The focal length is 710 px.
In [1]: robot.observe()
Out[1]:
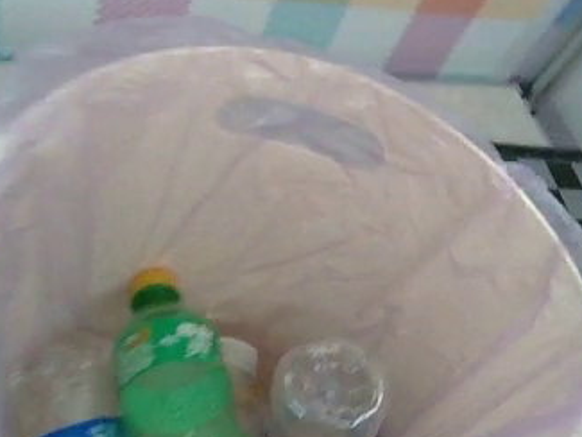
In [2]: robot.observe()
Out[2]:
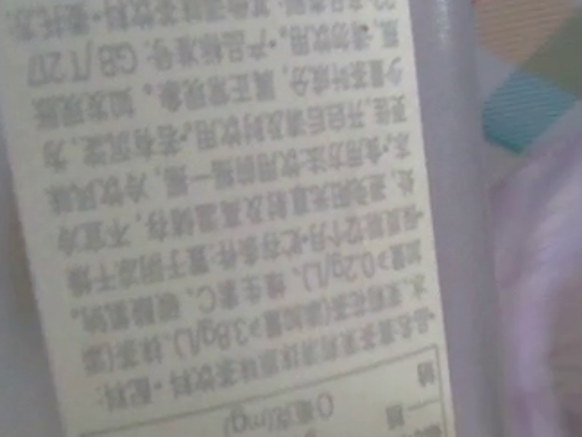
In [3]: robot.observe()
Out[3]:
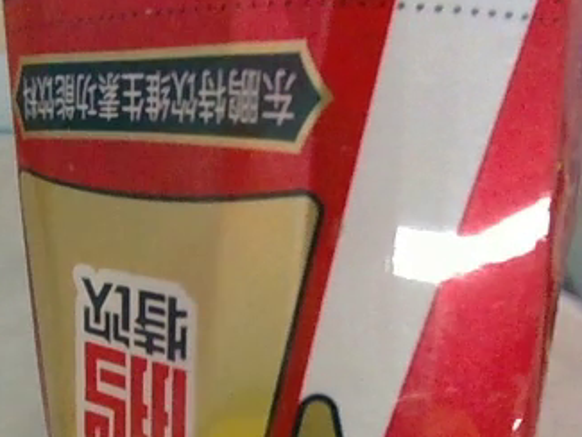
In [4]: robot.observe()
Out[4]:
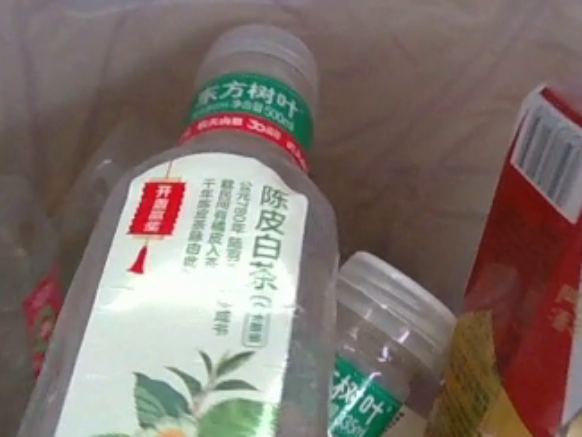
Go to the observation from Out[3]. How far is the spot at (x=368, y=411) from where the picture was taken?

0.064 metres.

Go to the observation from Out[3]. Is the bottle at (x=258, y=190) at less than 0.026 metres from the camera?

No.

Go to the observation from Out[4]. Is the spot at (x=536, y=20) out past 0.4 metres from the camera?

No.

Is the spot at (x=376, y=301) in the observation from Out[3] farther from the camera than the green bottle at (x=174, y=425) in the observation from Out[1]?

No.

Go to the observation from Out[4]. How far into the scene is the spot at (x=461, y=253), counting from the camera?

0.291 metres.

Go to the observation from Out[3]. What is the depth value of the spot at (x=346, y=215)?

0.062 metres.

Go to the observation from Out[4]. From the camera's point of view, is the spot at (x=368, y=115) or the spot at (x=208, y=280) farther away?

The spot at (x=368, y=115).

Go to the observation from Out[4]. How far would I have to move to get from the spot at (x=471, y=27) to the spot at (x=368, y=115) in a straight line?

0.054 metres.

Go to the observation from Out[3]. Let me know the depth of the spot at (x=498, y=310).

0.064 metres.

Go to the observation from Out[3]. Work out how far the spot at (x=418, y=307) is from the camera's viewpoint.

0.063 metres.

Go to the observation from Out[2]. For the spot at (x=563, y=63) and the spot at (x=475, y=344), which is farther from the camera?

The spot at (x=563, y=63).

